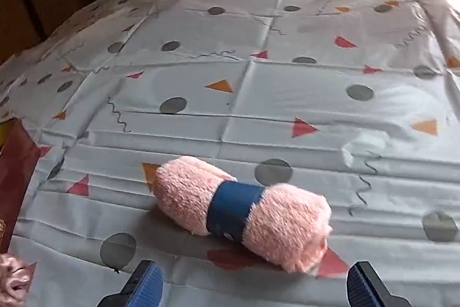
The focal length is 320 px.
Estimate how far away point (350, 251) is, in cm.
20.5
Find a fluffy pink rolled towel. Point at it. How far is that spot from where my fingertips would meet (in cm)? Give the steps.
Where the fingertips would meet: at (256, 267), depth ≈ 12.9 cm
Fluffy pink rolled towel: at (244, 213), depth ≈ 19.5 cm
Forward = object depth - fingertip depth = 19.5 - 12.9 = 6.6 cm
Right of the fingertips ≈ -0.7 cm
Down from the fingertips ≈ -1.7 cm
Straight-line distance = √(forward² + right² + down²) = √(6.6² + (-0.7)² + (-1.7)²) = 6.9 cm
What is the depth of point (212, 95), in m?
0.33
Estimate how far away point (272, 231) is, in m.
0.18
